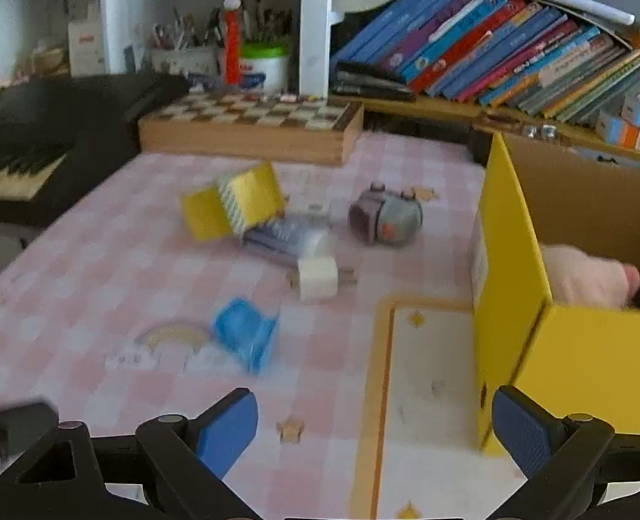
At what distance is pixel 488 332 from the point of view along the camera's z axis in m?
0.267

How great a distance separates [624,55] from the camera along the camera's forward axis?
560 mm

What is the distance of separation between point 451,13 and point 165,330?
1.971 feet

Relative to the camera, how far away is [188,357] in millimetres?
299

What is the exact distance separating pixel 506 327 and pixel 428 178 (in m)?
0.333

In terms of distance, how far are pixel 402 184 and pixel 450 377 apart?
0.283 m

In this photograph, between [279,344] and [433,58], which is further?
[433,58]

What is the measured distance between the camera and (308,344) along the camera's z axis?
31.1 cm

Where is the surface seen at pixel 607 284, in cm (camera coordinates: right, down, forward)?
(17.7, 1.4, 24.5)

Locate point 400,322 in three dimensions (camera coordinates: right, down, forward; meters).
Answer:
(0.058, 0.045, 0.329)

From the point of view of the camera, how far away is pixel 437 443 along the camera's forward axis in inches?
9.64

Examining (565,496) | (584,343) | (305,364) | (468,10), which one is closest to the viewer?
(565,496)

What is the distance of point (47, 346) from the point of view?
0.302 metres

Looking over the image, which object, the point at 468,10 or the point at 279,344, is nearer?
the point at 279,344

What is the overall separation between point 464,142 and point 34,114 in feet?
2.331

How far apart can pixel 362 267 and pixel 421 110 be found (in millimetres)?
366

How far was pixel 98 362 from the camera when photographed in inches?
11.51

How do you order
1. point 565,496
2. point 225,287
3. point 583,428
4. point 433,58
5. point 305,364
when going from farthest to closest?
1. point 433,58
2. point 225,287
3. point 305,364
4. point 583,428
5. point 565,496

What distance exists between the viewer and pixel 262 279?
370 mm

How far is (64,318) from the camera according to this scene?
0.327 m

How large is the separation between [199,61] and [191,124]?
1.079ft

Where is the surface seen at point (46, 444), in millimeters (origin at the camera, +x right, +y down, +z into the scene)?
(-54, 34, 72)
